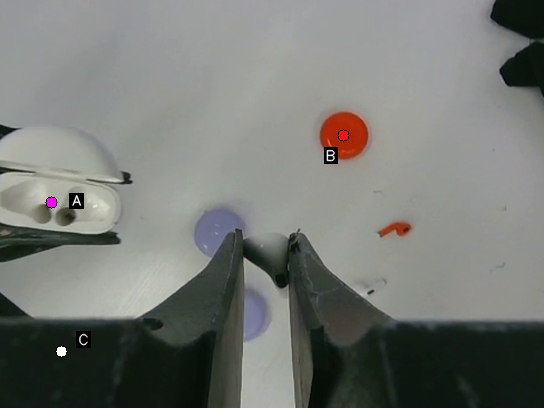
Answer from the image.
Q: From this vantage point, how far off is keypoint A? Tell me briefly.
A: Looks like 16.4 cm.
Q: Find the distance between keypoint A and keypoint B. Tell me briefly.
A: 32.2 cm or so.
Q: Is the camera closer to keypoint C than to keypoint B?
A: Yes
